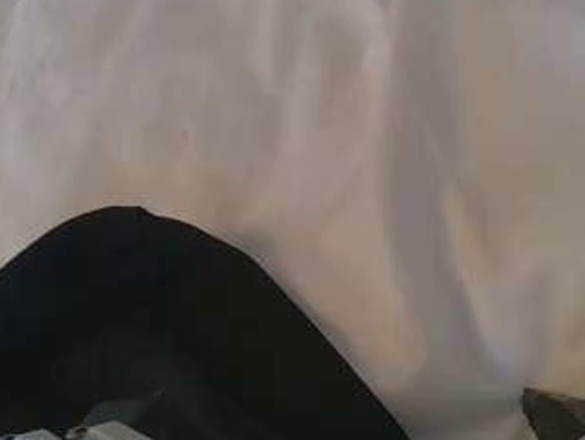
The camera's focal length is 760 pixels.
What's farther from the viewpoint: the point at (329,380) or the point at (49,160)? The point at (49,160) is further away.
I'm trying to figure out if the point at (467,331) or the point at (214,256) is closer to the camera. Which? Pretty sure it's the point at (467,331).
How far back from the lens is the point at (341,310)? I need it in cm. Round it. 24 cm from the camera.
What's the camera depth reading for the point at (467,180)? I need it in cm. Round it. 24 cm.
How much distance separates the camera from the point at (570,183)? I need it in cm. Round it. I'd estimate 22 cm.
